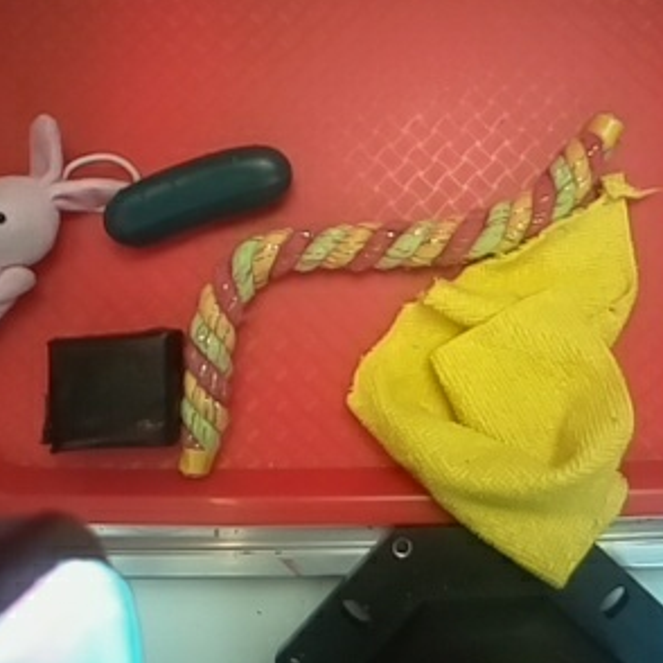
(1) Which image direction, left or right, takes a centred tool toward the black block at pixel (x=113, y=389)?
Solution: left
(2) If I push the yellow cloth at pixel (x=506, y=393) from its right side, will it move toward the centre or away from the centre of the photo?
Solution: toward the centre
